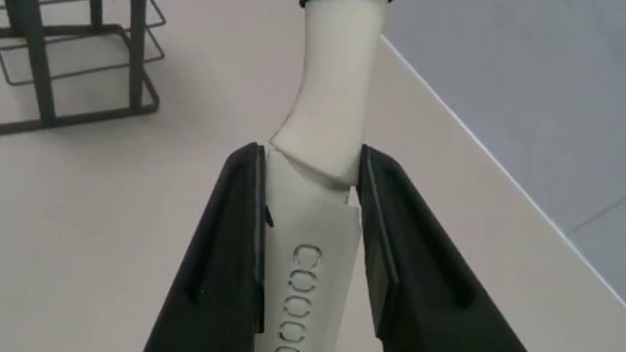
Which is the more distant of point (445, 274) and point (47, 153)? Answer in a sentence. Between point (47, 153) and point (445, 274), the one that lies farther from the camera is point (47, 153).
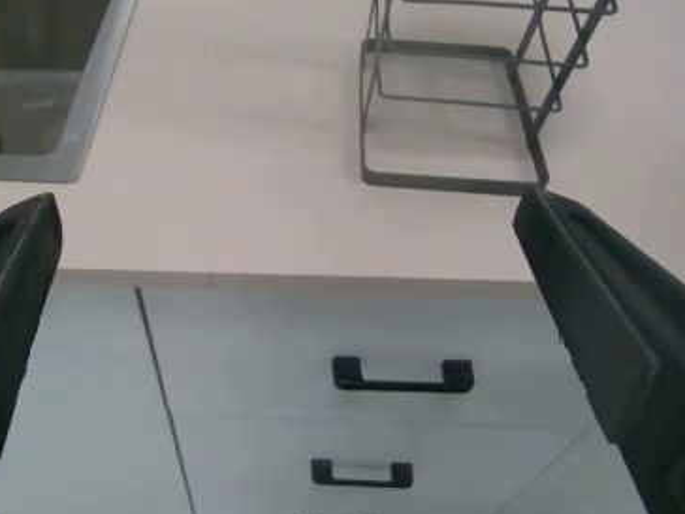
Which is the more distant of the rack near (475, 63) and point (576, 337)? Answer in a sentence. Between point (576, 337) and the rack near (475, 63), the one that lies farther from the camera is the rack near (475, 63).
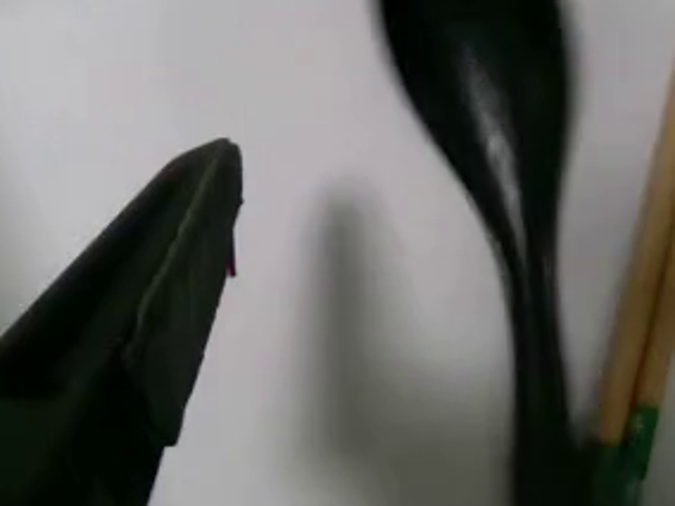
Which is the more distant of the black spoon near (486, 24) and point (39, 129)? Answer in a sentence. Between point (39, 129) and the black spoon near (486, 24), the one that lies farther from the camera is point (39, 129).
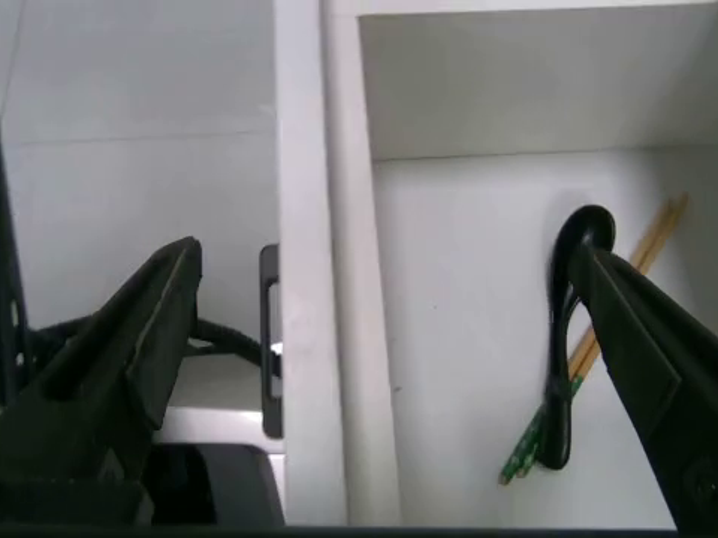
Which is the more distant of point (382, 363) and the black spoon near (558, 387)? Answer in a sentence. Between the black spoon near (558, 387) and point (382, 363), the one that lies farther from the camera is the black spoon near (558, 387).
